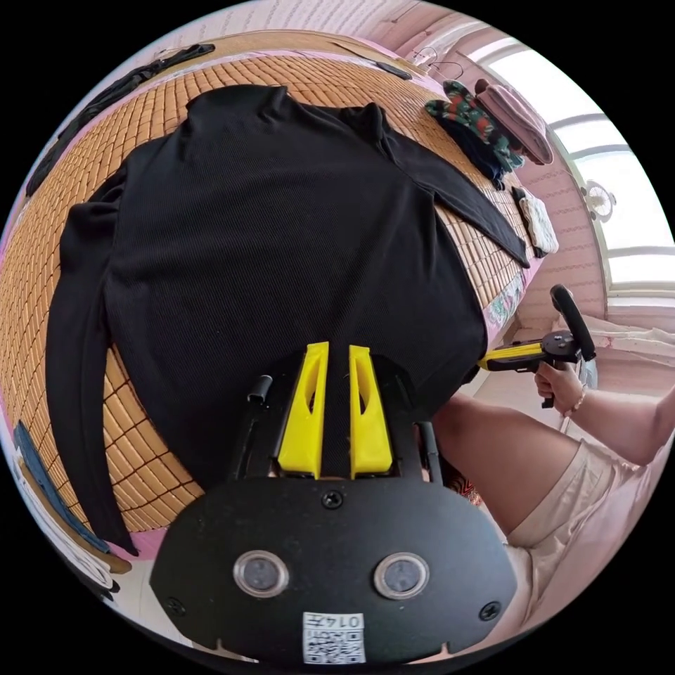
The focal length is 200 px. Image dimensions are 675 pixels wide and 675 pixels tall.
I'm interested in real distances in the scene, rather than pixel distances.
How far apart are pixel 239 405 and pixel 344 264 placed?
170 millimetres

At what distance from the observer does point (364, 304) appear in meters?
0.204

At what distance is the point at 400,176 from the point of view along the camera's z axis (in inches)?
8.24

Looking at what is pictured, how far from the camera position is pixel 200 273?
0.476 feet

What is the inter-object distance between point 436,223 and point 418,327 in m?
0.174

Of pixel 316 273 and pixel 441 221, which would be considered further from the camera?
pixel 441 221

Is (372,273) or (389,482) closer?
(389,482)

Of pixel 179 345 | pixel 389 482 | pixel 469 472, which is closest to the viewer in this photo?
pixel 389 482

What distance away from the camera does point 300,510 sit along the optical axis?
4.2 cm

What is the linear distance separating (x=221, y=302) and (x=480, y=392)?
1551 millimetres

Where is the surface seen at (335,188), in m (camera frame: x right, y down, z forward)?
(-0.005, -0.175, 0.184)

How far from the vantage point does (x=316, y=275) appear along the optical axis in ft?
0.600

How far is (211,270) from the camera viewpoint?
14.9 cm

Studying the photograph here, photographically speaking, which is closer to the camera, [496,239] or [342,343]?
[342,343]

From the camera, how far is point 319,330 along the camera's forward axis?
186 mm

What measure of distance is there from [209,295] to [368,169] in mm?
243

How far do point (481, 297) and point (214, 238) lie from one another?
1.334ft

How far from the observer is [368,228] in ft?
0.661

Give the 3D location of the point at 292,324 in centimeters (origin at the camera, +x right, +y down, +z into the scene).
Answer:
(-4.3, -1.8, 17.7)

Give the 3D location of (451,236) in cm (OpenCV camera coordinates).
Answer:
(18.2, -17.3, 26.2)

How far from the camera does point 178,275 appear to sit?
0.136 meters

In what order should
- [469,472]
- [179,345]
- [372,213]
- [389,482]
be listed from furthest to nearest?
1. [469,472]
2. [372,213]
3. [179,345]
4. [389,482]

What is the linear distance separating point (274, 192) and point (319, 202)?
5.0cm
